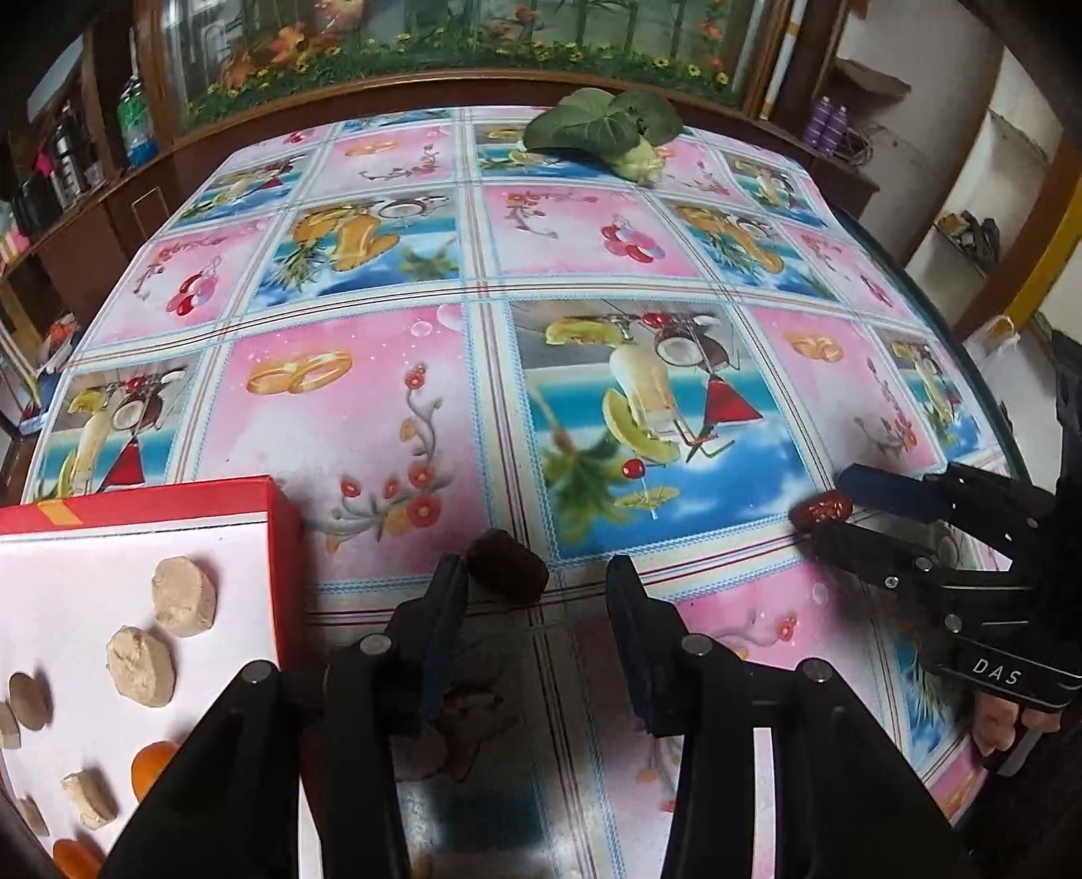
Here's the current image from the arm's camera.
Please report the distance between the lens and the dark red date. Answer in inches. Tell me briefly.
4.6 inches from the camera.
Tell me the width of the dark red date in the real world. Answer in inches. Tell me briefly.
About 1.0 inches.
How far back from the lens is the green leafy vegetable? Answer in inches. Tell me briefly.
Somewhere near 10.1 inches.
